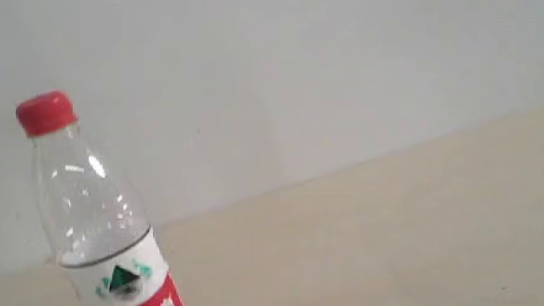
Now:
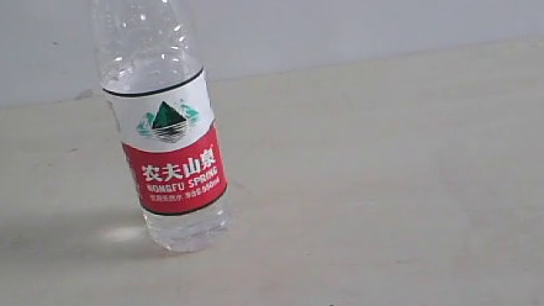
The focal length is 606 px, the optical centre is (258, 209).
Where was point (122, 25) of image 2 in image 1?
[68, 204]
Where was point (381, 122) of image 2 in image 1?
[330, 235]
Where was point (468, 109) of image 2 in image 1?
[406, 209]
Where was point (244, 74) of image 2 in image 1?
[198, 210]
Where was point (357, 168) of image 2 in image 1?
[314, 285]
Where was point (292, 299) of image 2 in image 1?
out of view
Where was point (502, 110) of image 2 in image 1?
[437, 205]
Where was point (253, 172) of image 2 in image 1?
out of view
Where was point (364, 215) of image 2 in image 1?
out of view
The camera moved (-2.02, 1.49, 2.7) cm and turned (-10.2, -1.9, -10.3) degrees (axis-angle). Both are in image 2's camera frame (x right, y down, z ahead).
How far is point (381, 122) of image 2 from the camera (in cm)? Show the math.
Match in image 1: (330, 235)
Lens distortion: small
With the camera's turn undone = (330, 235) rotated by (10.2, 1.9, 10.3) degrees = (355, 142)
Parallax in x = 355 - 381 = -26 px
Pixels from centre = 355 - 258 = 97 px
Depth = (focal length · move right - pixels from centre · move ahead) / parallax = (606 · (-2.02) - 97 · 2.7) / (-26) = (-1224.12 - 261.9) / (-26) = -1486.02 / (-26) = 57.2 cm
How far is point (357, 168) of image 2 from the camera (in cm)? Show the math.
Match in image 1: (314, 285)
Lens distortion: small
With the camera's turn undone = (314, 285) rotated by (10.2, 1.9, 10.3) degrees = (329, 188)
Parallax in x = 329 - 357 = -28 px
Pixels from centre = 329 - 258 = 71 px
Depth = (focal length · move right - pixels from centre · move ahead) / parallax = (606 · (-2.02) - 71 · 2.7) / (-28) = (-1224.12 - 191.7) / (-28) = -1415.82 / (-28) = 50.6 cm
